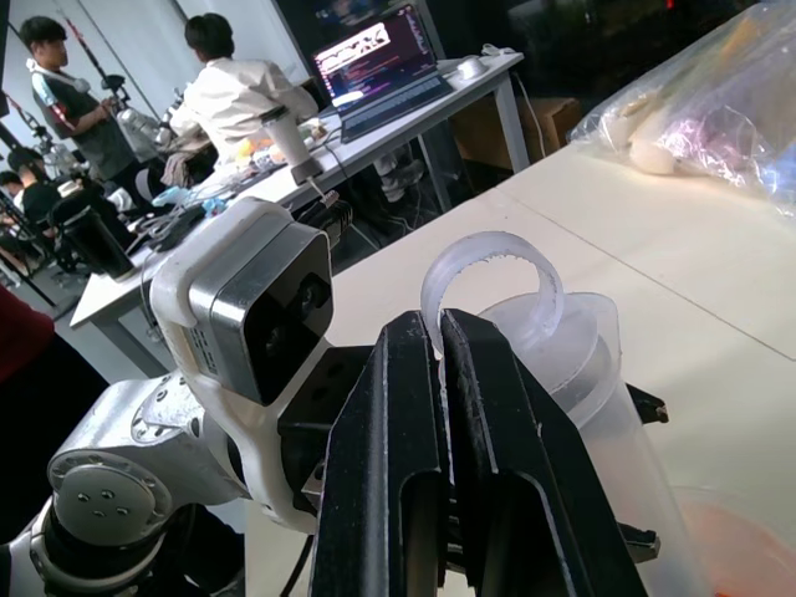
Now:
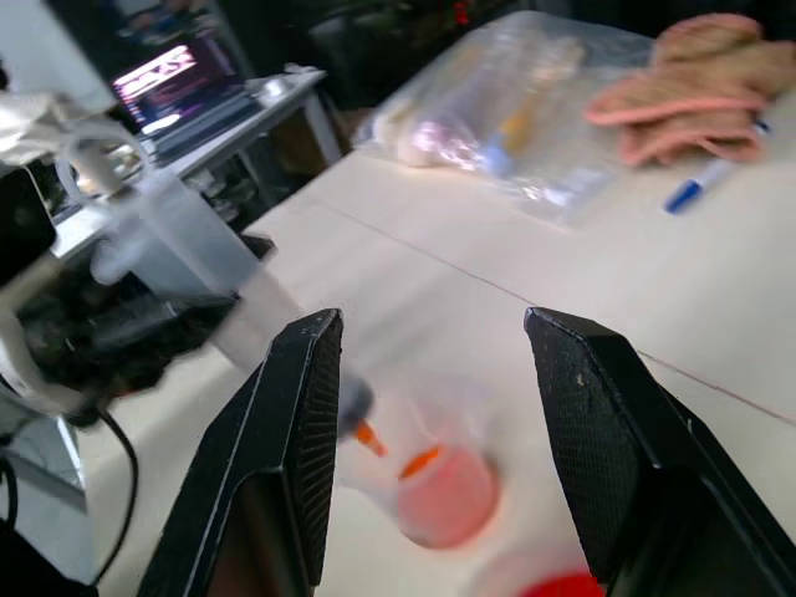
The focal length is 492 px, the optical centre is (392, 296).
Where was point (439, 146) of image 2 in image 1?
[700, 151]
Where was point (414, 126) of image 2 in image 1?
[663, 122]
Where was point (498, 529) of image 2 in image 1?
out of view
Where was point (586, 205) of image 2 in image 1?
out of view
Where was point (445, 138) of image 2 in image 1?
[712, 142]
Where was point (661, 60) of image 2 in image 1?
out of view
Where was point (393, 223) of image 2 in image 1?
[622, 242]
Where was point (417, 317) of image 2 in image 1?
[662, 378]
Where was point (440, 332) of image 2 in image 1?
[701, 408]
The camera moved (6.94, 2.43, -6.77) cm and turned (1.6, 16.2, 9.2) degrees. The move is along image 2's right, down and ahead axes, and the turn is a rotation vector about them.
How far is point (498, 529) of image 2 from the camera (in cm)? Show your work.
In image 1: out of view, so can't triangulate
Depth by eye: about 27.9 cm
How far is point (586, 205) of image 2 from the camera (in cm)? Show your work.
In image 1: out of view, so can't triangulate
Depth by eye: about 45.9 cm
